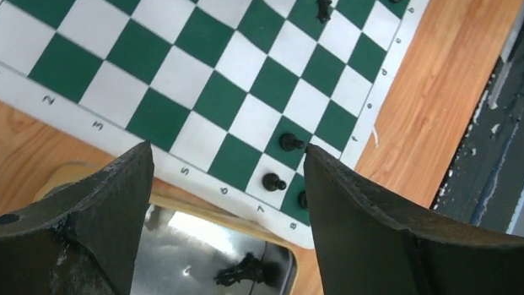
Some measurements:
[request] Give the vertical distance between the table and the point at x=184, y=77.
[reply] It's 0.0 centimeters up.
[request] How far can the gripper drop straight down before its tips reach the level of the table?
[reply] I'd estimate 14.0 centimeters.
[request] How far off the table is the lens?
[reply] It's 28.0 centimeters up.
